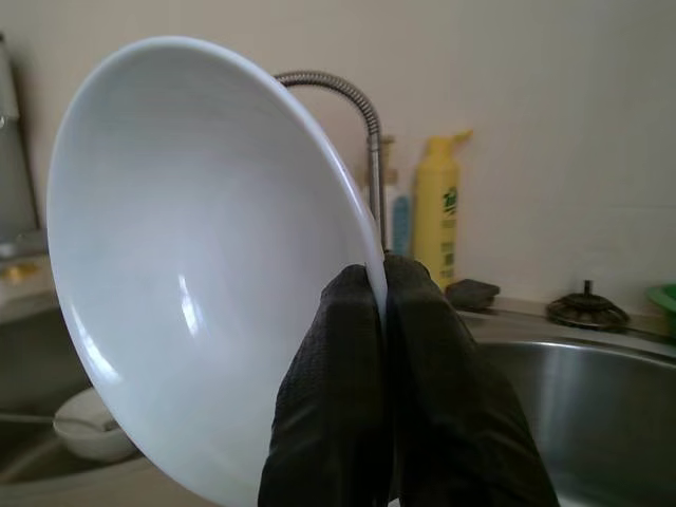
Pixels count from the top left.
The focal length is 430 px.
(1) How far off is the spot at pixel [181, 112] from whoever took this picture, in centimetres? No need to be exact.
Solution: about 13 cm
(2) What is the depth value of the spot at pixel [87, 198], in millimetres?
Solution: about 154 mm
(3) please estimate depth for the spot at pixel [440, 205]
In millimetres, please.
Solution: about 492 mm
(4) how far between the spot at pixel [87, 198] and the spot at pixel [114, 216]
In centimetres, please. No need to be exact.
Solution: about 1 cm
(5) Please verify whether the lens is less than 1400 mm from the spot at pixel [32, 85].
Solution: yep
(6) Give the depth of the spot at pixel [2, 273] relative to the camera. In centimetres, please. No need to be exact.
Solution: about 66 cm
